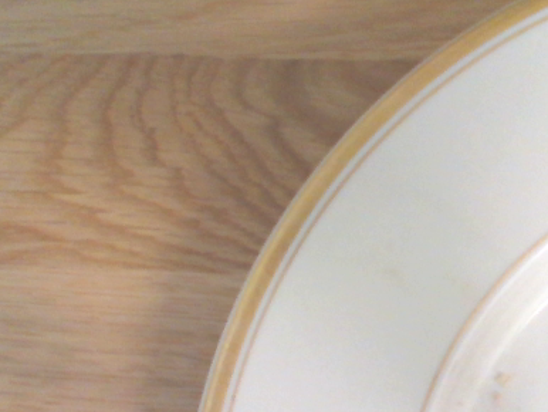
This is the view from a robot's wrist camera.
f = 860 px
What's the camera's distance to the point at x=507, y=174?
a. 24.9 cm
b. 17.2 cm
b
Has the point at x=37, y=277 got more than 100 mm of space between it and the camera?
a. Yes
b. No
a
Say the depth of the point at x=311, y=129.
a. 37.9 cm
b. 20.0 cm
b
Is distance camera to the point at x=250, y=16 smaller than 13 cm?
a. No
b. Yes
a
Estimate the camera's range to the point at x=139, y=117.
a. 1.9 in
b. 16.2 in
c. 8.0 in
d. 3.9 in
c
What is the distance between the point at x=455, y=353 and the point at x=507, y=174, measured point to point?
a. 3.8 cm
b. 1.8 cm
a
